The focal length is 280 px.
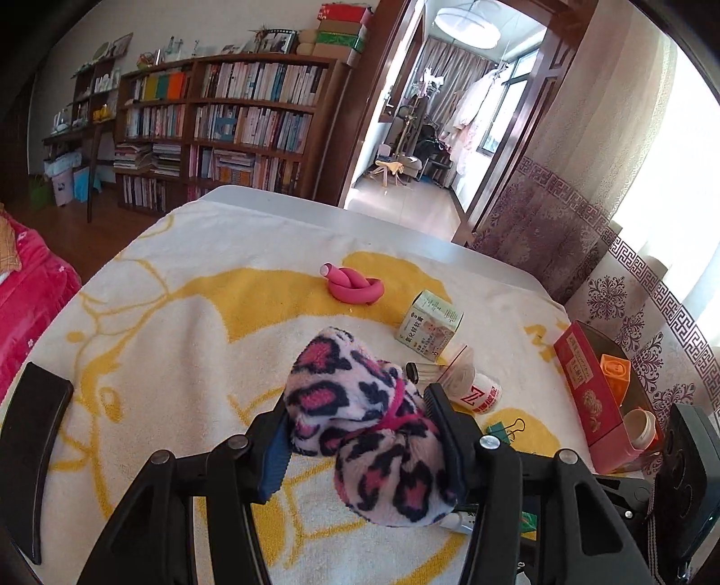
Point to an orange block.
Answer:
[614,374]

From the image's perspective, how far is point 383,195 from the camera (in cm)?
300.6

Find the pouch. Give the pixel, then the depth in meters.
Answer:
[360,419], 0.088 meters

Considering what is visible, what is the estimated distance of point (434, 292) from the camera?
0.38 meters

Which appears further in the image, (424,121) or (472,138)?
(424,121)

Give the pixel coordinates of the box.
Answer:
(590,396)

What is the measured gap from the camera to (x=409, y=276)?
0.39m

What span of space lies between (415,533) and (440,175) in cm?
475.9

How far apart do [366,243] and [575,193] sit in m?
0.49

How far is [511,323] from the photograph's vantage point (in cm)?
38.4

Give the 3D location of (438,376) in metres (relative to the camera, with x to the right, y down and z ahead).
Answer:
(0.069, 0.056, 0.250)

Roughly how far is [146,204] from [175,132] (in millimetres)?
625

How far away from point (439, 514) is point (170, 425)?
175 millimetres

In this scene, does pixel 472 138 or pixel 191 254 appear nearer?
pixel 191 254

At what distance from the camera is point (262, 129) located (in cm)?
108.9

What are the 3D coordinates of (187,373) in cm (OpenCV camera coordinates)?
(-13.7, 4.4, 18.0)

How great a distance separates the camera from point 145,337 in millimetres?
186

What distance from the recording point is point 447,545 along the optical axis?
0.14 m

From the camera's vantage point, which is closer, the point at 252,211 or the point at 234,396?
the point at 234,396

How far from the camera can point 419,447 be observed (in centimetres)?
8.3

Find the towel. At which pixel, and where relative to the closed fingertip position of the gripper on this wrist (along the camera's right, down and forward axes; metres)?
(180, 315), offset (-0.170, -0.036, 0.086)
